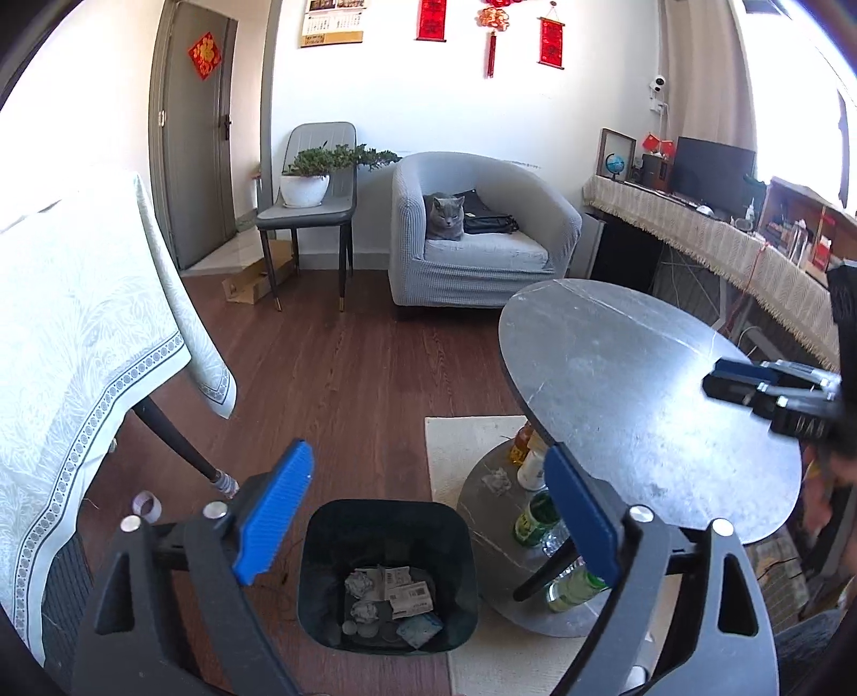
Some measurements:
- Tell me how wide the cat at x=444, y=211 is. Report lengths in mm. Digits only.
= 126
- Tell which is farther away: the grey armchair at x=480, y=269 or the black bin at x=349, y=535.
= grey armchair
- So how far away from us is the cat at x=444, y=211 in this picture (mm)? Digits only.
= 1015
